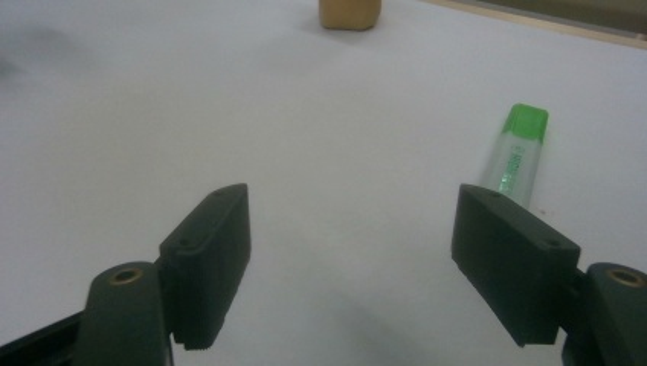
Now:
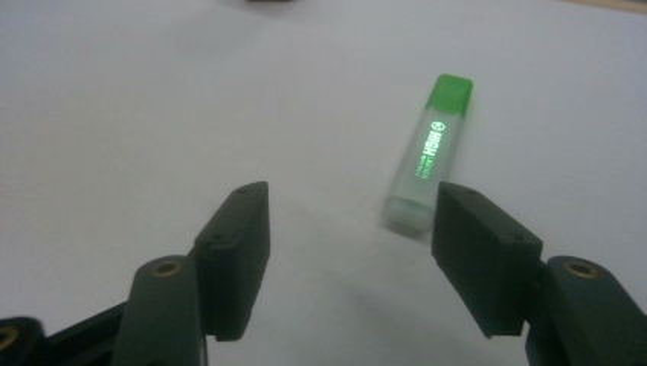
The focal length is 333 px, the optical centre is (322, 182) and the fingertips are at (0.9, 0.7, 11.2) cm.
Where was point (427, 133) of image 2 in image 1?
[507, 156]
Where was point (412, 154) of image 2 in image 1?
[493, 174]
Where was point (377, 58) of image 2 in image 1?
[451, 86]
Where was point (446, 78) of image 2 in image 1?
[521, 108]
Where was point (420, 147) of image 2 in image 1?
[500, 169]
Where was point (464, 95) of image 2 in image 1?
[540, 124]
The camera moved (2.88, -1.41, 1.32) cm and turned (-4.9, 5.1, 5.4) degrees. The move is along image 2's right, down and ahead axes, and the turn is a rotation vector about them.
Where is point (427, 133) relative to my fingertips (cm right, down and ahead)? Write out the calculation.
Match in image 1: (507, 156)
Lens distortion: small
Without the rotation = (507, 156) rotated by (4.9, -5.1, -5.4) degrees = (468, 113)
Disparity in x = 468 - 427 = 41 px
Pixels from centre = 468 - 322 = 146 px
Depth = (focal length * move right - pixels from centre * move ahead) / disparity = (333 * 2.88 - 146 * 1.32) / 41 = (959.04 - 192.72) / 41 = 766.32 / 41 = 18.7 cm
Right of the camera = (x - centre x) * depth / focal length = (427 - 322) * 18.7 / 333 = 5.9 cm
Down from the camera = (y - centre y) * depth / focal length = (133 - 182) * 18.7 / 333 = -2.8 cm
Offset = (right, down, depth) - fingertips = (5.9, -2.8, 18.7) - (0.9, 0.7, 11.2) = (5.0, -3.5, 7.5) cm
Between the fingers? no
